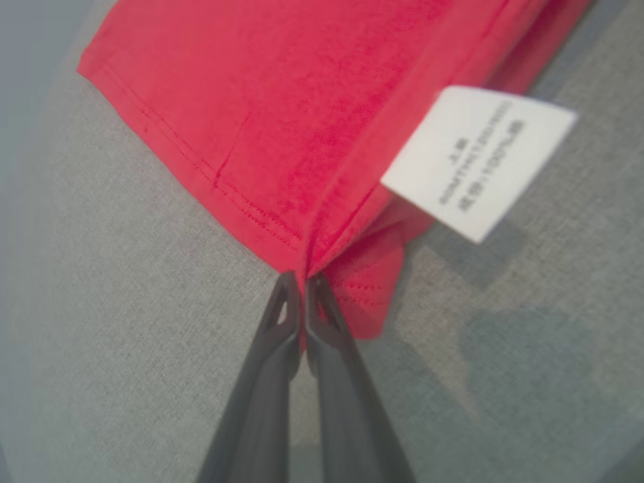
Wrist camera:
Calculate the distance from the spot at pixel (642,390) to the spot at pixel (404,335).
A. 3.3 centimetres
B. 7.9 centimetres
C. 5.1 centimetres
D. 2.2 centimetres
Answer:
B
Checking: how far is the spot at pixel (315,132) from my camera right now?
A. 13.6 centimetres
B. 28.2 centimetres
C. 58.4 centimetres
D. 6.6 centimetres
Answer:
A
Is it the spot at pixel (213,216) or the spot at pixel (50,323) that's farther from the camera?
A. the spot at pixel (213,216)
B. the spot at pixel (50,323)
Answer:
B
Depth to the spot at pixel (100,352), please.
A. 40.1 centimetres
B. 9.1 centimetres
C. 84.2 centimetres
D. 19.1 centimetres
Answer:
D
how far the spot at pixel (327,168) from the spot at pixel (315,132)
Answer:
1.8 centimetres
